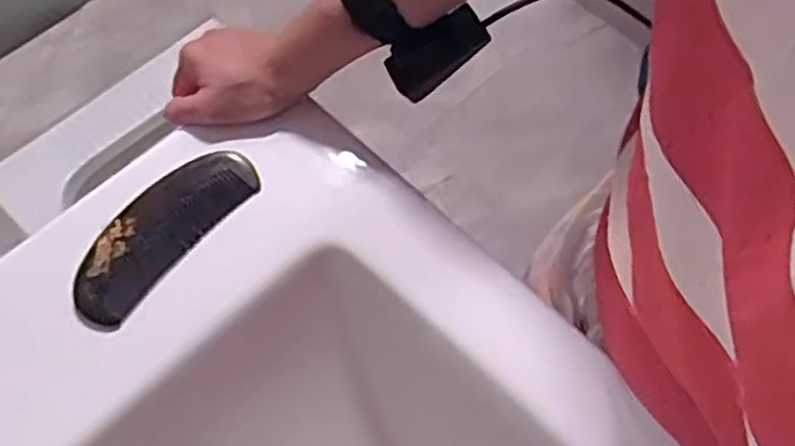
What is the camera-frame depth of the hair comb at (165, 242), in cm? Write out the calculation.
Opposite edges: (76, 311), (240, 154)
True span parallel to the image plane ≈ 14.9 cm
Span in the image = √((240 − 76)² + (311 − 154)²) = 227 px
Focal length ≈ 760 px
Depth = focal length × true span ÷ span in the image = 760 × 14.9 ÷ 227 = 49.9 cm
